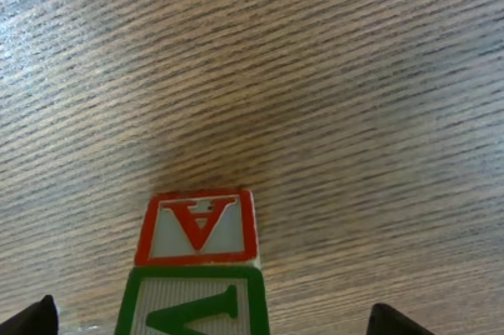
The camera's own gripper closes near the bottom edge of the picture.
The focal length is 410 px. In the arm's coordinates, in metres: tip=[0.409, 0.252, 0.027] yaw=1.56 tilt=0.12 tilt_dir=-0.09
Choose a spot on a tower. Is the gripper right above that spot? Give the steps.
Tower: at (190, 278)
Where the gripper would land: (212, 224)
Gap right in the picture ≈ -0.004 m
Gap up in the picture ≈ 0.014 m, ignoring height (the point only appears below the landing spot because of the viewpoint)
Picture right, in the arm's axes = (cos(yaw), sin(yaw)) = (cos(1.56), sin(1.56)) = (0.011, 1.000)
Picture up, in the arm's axes = (-sin(yaw), cos(yaw)) = (-1.000, 0.011)
Move = gap right × picture right + gap up × picture up = -0.004 × (0.011, 1.000) + 0.014 × (-1.000, 0.011) = (-0.014, -0.004) m
Target = tip + move = (0.409, 0.252) + (-0.014, -0.004) = (0.395, 0.248) m
Length of the move = √((-0.014)² + (-0.004)²) = 0.015 m
Lined up (within 0.02 m)? 0.015 < 0.02, so yes
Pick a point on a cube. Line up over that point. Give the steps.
Cube: at (196, 228)
Where the gripper would land: (212, 224)
Gap right in the picture ≈ -0.003 m
Gap up in the picture ≈ 0.015 m
Picture right, in the arm's axes = (cos(yaw), sin(yaw)) = (cos(1.56), sin(1.56)) = (0.011, 1.000)
Picture up, in the arm's axes = (-sin(yaw), cos(yaw)) = (-1.000, 0.011)
Move = gap right × picture right + gap up × picture up = -0.003 × (0.011, 1.000) + 0.015 × (-1.000, 0.011) = (-0.015, -0.003) m
Target = tip + move = (0.409, 0.252) + (-0.015, -0.003) = (0.394, 0.249) m
Length of the move = √((-0.015)² + (-0.003)²) = 0.015 m
Lined up already (within 0.02 m)? 0.015 < 0.02, so yes
